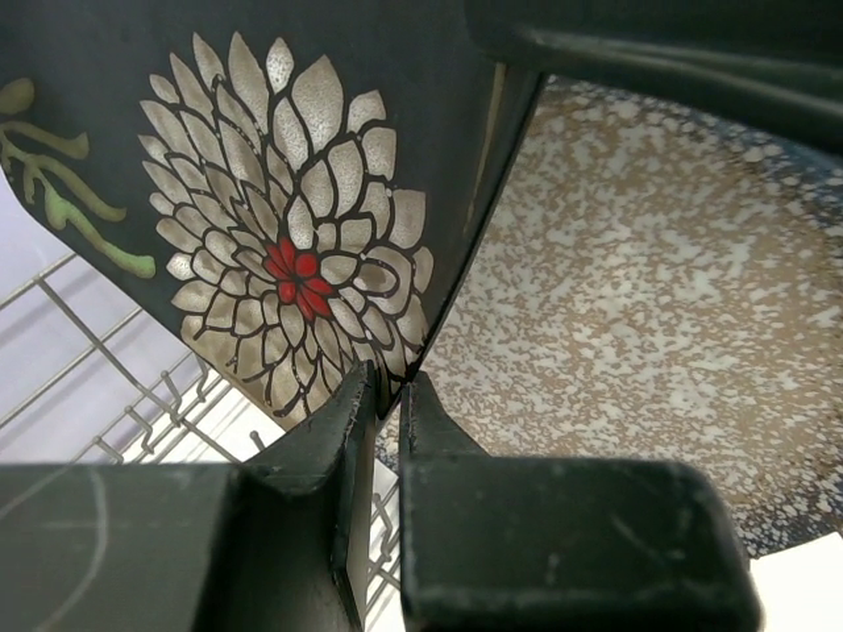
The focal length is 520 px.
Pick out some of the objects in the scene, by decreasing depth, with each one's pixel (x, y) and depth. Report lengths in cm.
metal wire rack: [189, 412], 42.2 cm
brown speckled mat: [652, 278], 18.9 cm

